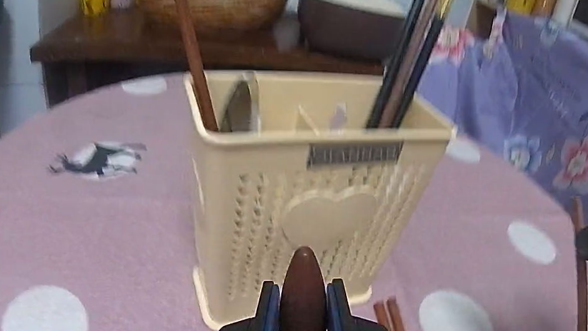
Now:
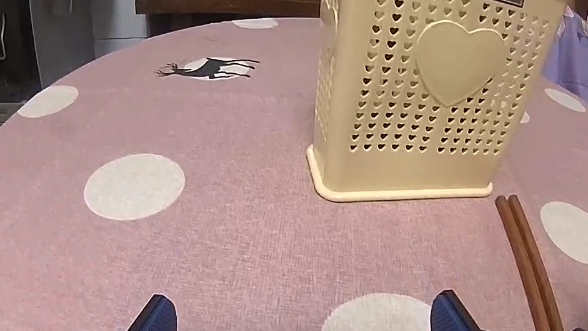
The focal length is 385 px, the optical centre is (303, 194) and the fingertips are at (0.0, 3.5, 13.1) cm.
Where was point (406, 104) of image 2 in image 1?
[276, 257]
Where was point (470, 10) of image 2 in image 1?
[338, 177]
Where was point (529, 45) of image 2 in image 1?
[403, 187]
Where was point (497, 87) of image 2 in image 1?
[369, 226]
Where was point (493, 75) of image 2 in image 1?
[364, 221]
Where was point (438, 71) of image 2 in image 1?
[306, 232]
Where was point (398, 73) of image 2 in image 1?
[265, 240]
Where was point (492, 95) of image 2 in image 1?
[363, 233]
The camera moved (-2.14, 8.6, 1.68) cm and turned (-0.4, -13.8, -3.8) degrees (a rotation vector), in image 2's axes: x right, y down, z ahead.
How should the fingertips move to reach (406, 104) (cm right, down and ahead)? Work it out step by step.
In image 1: (276, 257)
Lens distortion: small
With the camera's turn undone = (276, 257) rotated by (0.4, 13.8, 3.8) degrees = (365, 256)
Disparity in y = 256 - 104 = 152 px
Pixels from centre = 256 - 194 = 62 px
Depth = (focal length * move down - pixels from centre * move ahead) / disparity = (385 * 8.6 - 62 * 1.68) / 152 = (3311 - 104.16) / 152 = 3206.84 / 152 = 21.1 cm
Right of the camera: about 5.9 cm
Down from the camera: about -5.2 cm
From the fingertips = (right, down, depth) - fingertips = (5.9, -5.2, 21.1) - (0.0, 3.5, 13.1) = (5.9, -8.7, 8.0) cm
Between the fingers? no
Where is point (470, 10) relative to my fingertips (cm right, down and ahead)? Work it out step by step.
In image 1: (338, 177)
Lens distortion: too large to triangulate
Depth: about 16.5 cm
Right of the camera: about 8.5 cm
Down from the camera: about -9.2 cm
From the fingertips = (right, down, depth) - fingertips = (8.5, -9.2, 16.5) - (0.0, 3.5, 13.1) = (8.5, -12.7, 3.4) cm
Between the fingers? no
